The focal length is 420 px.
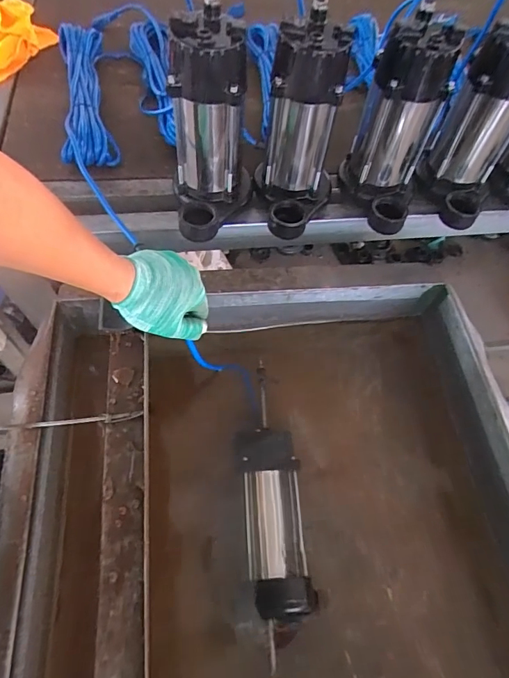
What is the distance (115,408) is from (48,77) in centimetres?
61.4

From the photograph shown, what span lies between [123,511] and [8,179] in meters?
0.32

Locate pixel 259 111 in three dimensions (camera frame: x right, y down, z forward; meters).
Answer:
(0.008, -0.410, 0.747)

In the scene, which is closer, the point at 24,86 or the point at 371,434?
the point at 371,434

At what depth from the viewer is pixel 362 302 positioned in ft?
2.07

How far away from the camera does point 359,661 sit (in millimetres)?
539

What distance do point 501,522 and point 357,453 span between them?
0.20 m

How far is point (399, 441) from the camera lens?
596 millimetres

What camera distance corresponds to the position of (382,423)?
598 millimetres

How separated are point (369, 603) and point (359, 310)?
396 mm

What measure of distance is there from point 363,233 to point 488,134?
217 mm

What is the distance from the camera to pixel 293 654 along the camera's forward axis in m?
0.52

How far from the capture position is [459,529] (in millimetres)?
569

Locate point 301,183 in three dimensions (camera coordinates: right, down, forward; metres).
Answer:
(0.069, -0.231, 0.614)

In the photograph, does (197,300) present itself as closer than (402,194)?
Yes

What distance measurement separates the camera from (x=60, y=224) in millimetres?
351

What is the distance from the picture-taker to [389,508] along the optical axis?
22.97 inches

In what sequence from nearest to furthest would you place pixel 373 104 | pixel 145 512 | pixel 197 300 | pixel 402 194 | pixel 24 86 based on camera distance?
pixel 145 512 → pixel 197 300 → pixel 373 104 → pixel 402 194 → pixel 24 86

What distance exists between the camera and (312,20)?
0.48 meters

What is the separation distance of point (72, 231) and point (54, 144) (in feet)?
1.31

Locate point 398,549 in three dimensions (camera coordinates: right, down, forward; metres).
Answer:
(0.196, 0.286, 0.570)

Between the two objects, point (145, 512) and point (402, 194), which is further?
point (402, 194)

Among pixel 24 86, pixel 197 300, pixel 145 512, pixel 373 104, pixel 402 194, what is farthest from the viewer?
pixel 24 86
